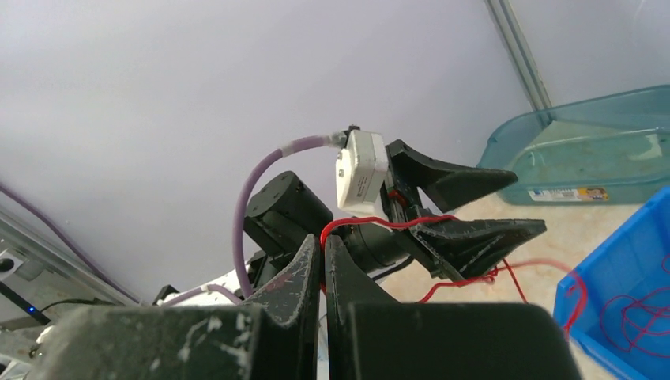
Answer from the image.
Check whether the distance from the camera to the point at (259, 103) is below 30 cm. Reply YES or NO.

NO

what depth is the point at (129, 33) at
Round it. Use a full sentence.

The depth at the point at (129, 33) is 58 cm.

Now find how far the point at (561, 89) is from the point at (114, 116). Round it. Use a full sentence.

A string stretched from the point at (114, 116) to the point at (561, 89) would measure 96 cm.

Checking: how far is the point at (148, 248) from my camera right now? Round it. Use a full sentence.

The estimated depth of the point at (148, 248) from the camera is 68 cm.

